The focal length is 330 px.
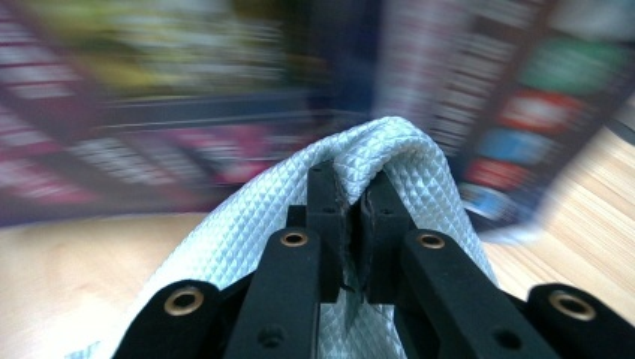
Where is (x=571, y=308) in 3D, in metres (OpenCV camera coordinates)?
(0.046, 0.023, 0.058)

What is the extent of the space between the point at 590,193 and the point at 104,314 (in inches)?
12.05

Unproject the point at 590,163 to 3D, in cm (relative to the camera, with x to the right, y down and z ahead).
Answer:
(20.2, -1.2, 23.7)

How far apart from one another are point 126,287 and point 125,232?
0.03m

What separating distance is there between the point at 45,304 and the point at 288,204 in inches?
5.80

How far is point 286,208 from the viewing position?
103mm

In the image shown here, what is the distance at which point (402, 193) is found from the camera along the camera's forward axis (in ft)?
0.34

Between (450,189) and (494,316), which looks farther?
(450,189)

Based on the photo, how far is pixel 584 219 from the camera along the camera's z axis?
0.690 ft

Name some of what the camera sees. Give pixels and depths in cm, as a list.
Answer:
- pale blue cloth (375,159): 9.1 cm

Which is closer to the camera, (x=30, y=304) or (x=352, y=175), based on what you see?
(x=352, y=175)

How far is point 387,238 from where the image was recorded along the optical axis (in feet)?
0.25

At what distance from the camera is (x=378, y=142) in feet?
0.30

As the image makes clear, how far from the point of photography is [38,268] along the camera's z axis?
6.64 inches

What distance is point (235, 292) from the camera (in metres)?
0.07

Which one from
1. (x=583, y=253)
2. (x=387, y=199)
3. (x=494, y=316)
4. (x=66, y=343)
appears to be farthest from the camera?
(x=583, y=253)

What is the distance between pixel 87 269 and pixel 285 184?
13.7cm

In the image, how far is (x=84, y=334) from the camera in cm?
15.4
